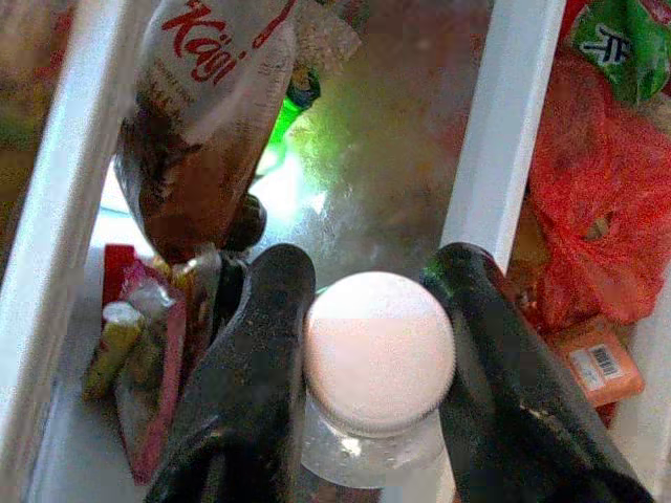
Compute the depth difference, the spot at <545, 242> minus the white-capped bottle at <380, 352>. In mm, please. 210mm
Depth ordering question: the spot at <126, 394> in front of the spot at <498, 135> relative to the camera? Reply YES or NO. NO
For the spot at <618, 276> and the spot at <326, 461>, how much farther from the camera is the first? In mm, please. 187mm
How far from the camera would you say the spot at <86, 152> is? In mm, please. 98mm
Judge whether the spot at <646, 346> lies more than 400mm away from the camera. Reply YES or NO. NO
